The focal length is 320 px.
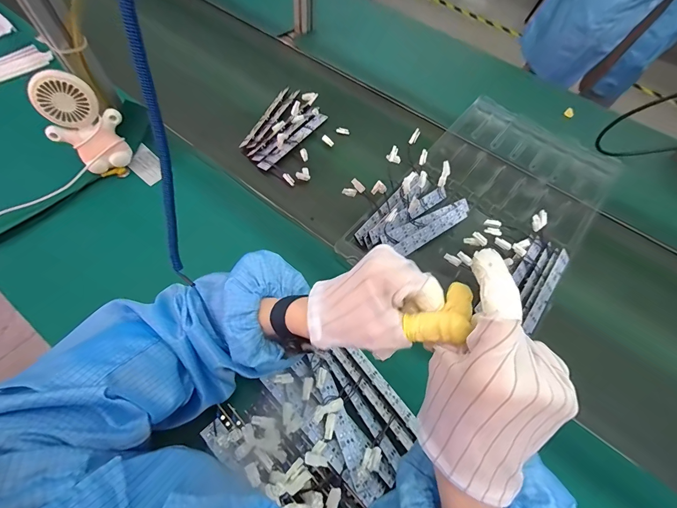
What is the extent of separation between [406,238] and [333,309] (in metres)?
0.315

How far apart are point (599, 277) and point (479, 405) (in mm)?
549

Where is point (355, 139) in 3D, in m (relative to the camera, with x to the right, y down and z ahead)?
(0.033, -0.234, 0.656)

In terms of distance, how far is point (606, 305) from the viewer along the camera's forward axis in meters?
0.559

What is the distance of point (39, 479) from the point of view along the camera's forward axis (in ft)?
0.626

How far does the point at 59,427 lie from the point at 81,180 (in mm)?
457

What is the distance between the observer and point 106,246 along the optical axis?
62.3 cm

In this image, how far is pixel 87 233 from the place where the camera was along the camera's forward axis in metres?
0.581

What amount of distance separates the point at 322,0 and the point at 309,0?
0.104 ft

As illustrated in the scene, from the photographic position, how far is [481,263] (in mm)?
199

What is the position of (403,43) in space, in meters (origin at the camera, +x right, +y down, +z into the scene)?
(0.166, -0.536, 0.825)

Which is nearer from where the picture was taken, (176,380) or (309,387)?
(176,380)

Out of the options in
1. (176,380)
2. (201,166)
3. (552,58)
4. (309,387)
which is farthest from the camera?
(552,58)

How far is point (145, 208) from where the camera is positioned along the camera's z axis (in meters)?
0.628

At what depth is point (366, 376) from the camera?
423mm

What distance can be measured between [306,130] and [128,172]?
345mm

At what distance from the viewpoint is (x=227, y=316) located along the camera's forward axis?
29.1cm

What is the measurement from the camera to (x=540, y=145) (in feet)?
2.186

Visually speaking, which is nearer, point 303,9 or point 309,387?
point 309,387

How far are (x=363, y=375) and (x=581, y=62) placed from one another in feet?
4.464

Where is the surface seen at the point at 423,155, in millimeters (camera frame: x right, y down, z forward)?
(151, -176, 577)

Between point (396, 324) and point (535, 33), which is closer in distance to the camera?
point (396, 324)

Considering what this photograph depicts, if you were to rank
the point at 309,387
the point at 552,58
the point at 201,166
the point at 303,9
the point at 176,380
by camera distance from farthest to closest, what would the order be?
the point at 552,58 → the point at 303,9 → the point at 201,166 → the point at 309,387 → the point at 176,380
